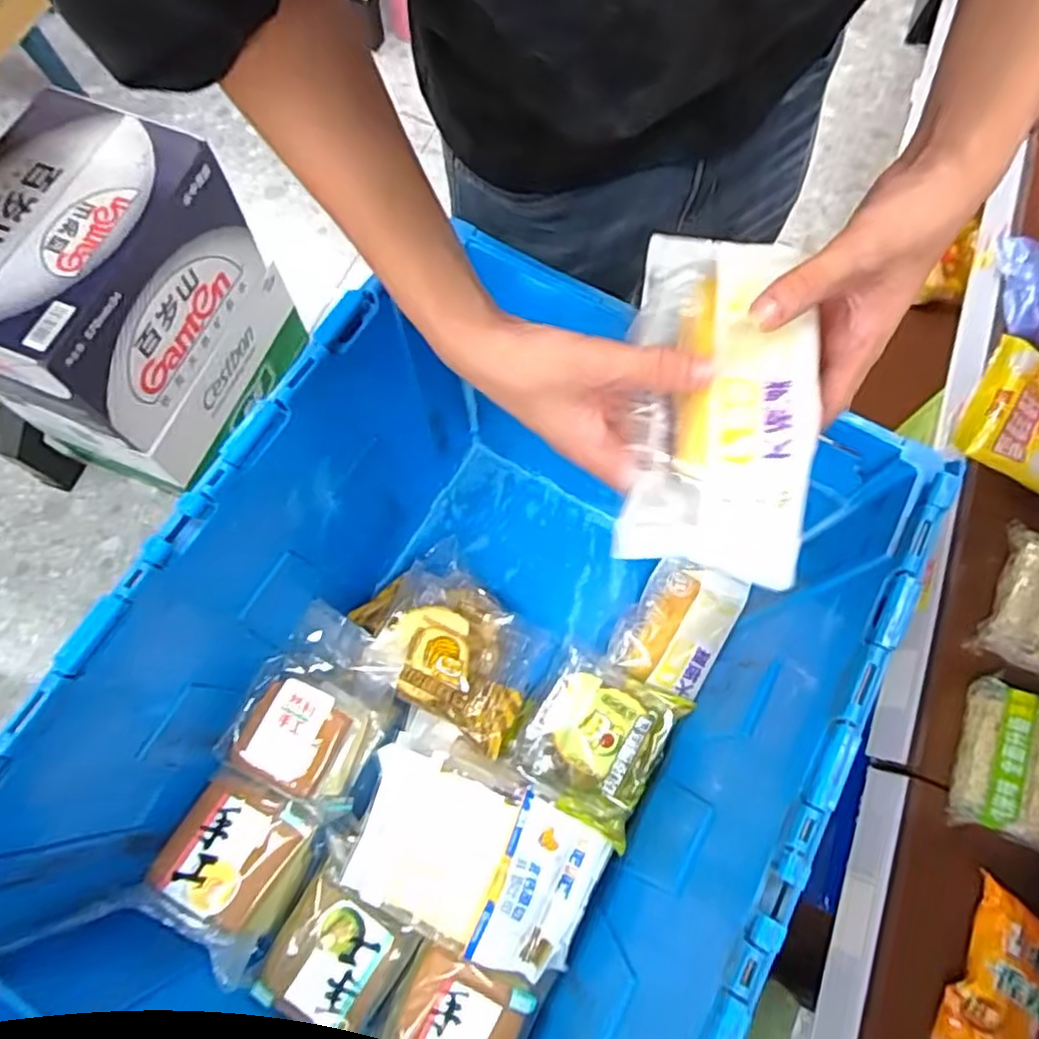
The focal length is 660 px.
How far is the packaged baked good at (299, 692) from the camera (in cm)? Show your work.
Edge pixels: (362, 628), (273, 788)
True size ≈ 15.6 cm
Size in pixels = √((362 − 273)² + (788 − 628)²) = 183 px
Depth = focal length × true size / size in pixels = 660 × 15.6 / 183 = 56.3 cm
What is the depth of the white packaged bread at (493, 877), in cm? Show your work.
Edge pixels: (362, 821), (583, 917)
True size ≈ 19.0 cm
Size in pixels = √((583 − 362)² + (917 − 821)²) = 241 px
Depth = focal length × true size / size in pixels = 660 × 19.0 / 241 = 52.0 cm
